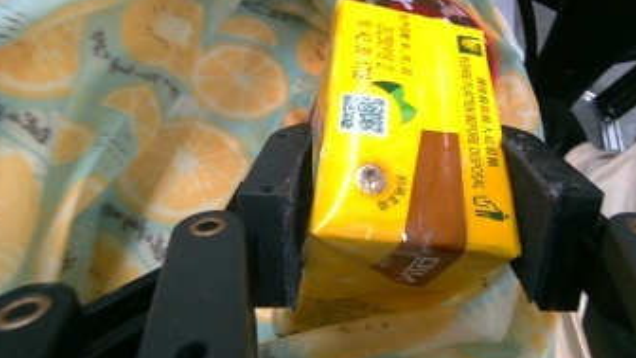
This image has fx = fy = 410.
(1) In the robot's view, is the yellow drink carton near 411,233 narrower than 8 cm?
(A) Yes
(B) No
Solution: A
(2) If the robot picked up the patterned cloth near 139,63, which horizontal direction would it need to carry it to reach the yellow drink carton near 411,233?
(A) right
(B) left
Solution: A
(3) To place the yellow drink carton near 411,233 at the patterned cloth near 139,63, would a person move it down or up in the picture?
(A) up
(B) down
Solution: A
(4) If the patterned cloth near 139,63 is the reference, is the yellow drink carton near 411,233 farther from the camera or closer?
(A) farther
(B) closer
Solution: B
